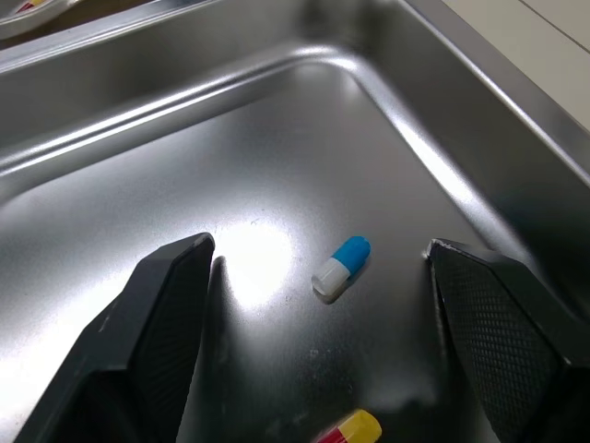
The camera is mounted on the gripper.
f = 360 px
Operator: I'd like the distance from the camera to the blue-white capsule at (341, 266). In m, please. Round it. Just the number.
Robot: 0.10
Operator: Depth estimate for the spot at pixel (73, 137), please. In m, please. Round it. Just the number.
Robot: 0.13
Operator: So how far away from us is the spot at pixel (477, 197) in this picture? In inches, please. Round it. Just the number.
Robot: 4
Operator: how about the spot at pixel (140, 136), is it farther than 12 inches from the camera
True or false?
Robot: false
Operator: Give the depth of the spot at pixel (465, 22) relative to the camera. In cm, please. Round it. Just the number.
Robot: 11
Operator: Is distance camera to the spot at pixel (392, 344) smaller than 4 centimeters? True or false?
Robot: false
